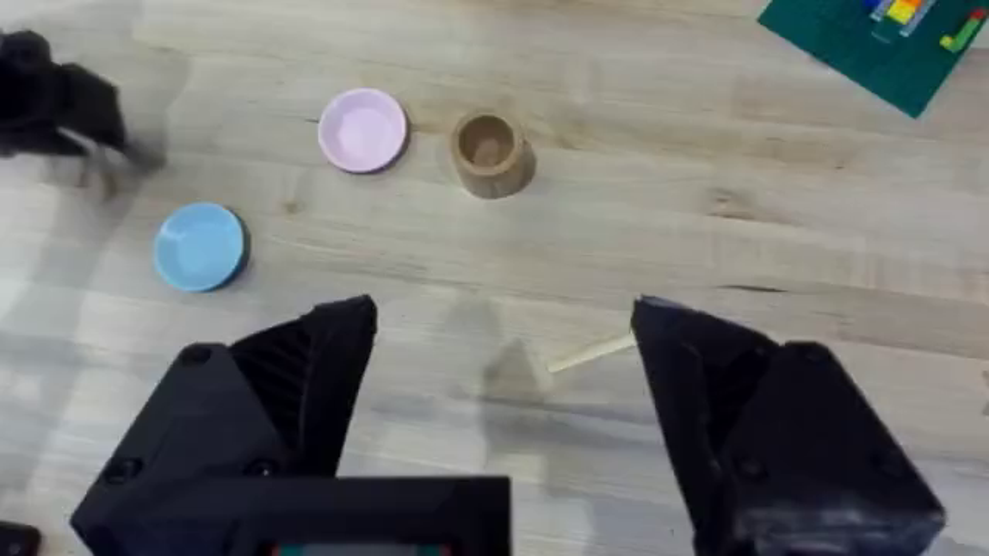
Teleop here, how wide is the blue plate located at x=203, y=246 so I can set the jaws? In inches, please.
Approximately 3.3 inches.
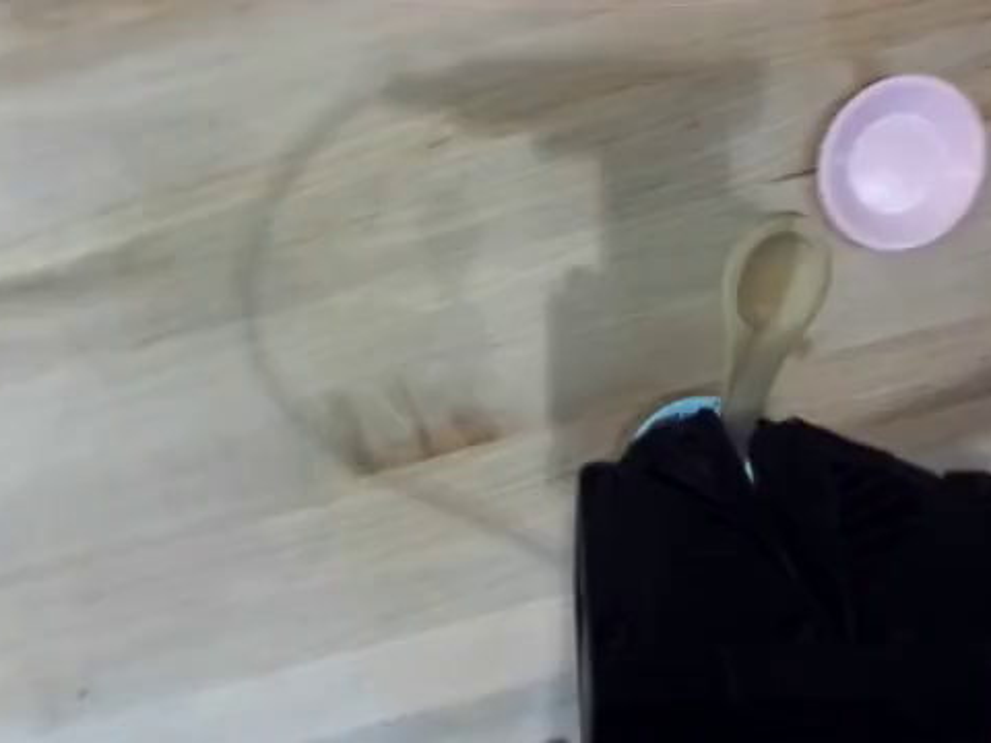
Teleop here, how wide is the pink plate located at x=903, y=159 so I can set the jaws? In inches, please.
Approximately 3.2 inches.
